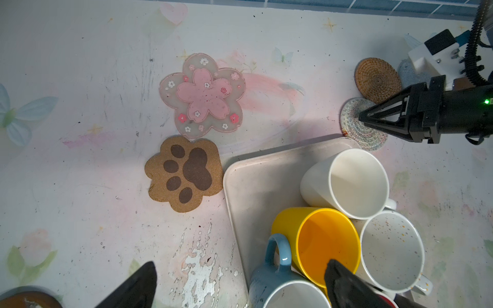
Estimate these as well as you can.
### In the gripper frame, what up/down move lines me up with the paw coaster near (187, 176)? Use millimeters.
The TCP, moving up or down in the gripper's frame to center on the paw coaster near (187, 176), needs to go 55 millimetres down.

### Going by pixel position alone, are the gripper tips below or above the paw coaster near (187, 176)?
The gripper tips appear below the paw coaster near (187, 176) in the photo.

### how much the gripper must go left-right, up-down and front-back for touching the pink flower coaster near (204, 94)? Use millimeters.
Along the gripper's own axes, the pink flower coaster near (204, 94) is offset from the fingertips by 63 millimetres left, 55 millimetres up and 276 millimetres forward.

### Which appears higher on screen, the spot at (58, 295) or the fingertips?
The fingertips are higher in the picture.

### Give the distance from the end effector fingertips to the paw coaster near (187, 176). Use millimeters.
The paw coaster near (187, 176) is located 214 millimetres from the end effector's fingertips.

